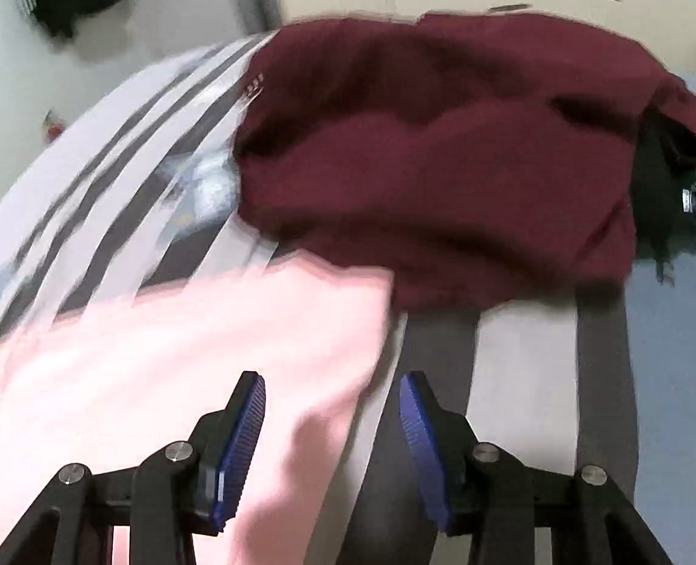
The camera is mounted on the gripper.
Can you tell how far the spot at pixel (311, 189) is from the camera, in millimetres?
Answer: The spot at pixel (311, 189) sits about 232 millimetres away.
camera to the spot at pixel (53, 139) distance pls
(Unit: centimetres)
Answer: Looks like 144.4 centimetres.
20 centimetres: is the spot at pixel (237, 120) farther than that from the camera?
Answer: Yes
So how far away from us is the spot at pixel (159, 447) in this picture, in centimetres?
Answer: Maybe 18.3 centimetres.
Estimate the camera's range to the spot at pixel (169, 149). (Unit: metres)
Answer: 0.400 metres, roughly.
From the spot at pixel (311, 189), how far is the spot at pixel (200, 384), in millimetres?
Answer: ~139 millimetres
